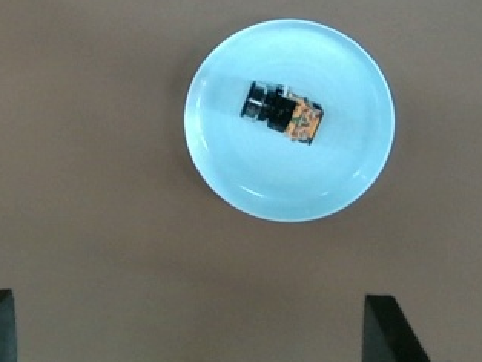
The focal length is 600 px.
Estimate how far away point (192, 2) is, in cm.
53.1
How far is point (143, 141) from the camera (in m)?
0.560
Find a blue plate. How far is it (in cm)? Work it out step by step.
Position in the image: (269, 175)
Endpoints: (217, 48), (361, 192)
Apparent size = sqrt((361 - 217)^2 + (192 - 48)^2) = 204 px
Physical size ≈ 18.5 cm
Depth = focal length * physical size / apparent size = 600 * 18.5 / 204 = 54.4 cm
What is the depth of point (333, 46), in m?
0.519
